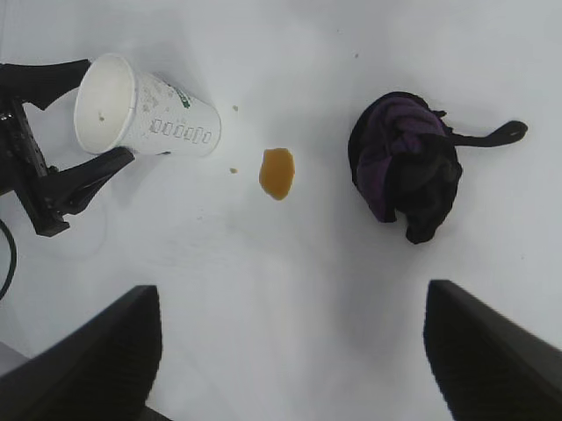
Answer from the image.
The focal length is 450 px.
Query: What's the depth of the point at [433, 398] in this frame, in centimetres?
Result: Around 32.3 cm.
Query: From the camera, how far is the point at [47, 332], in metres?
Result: Around 0.588 m.
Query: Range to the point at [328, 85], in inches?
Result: Around 15.7 in.
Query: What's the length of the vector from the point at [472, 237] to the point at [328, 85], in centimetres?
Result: Around 17.7 cm.
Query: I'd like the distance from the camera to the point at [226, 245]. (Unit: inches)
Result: Around 17.4 in.
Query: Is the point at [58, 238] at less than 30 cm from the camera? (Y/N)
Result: N.
